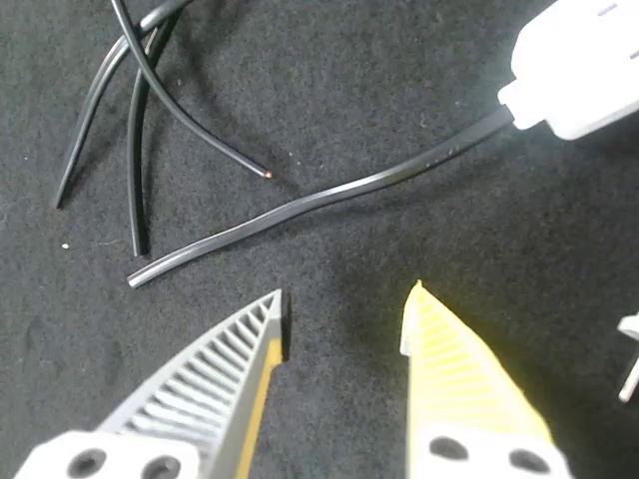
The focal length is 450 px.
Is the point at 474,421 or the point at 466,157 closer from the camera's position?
the point at 474,421

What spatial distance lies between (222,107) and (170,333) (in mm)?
80

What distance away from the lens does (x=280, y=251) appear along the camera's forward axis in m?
0.145

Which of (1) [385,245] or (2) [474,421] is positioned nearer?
(2) [474,421]

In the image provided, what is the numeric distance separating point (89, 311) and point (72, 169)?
0.054 m

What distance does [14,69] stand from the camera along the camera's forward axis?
0.188 m

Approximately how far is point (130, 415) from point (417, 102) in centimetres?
10.9

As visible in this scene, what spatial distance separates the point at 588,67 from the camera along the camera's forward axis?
102 mm

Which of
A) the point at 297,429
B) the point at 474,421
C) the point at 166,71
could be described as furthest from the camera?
the point at 166,71

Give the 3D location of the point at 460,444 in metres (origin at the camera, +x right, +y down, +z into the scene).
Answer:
(0.025, 0.034, 0.074)

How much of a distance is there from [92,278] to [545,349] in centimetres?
15.1

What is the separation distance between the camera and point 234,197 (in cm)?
15.1

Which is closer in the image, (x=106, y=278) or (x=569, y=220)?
(x=569, y=220)

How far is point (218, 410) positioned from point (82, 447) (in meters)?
0.023

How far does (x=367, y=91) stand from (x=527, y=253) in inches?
2.58

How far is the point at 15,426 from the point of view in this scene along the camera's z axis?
17.9cm

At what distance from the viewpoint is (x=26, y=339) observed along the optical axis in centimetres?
17.9

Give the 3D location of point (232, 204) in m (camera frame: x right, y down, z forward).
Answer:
(-0.026, -0.010, 0.152)

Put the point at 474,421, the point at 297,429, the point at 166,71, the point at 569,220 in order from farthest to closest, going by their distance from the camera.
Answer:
1. the point at 166,71
2. the point at 297,429
3. the point at 569,220
4. the point at 474,421

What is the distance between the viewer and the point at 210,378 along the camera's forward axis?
0.305 ft

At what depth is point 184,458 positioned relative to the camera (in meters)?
0.072

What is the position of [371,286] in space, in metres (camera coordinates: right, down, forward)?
(0.019, 0.016, 0.135)

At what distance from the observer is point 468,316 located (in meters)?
0.126
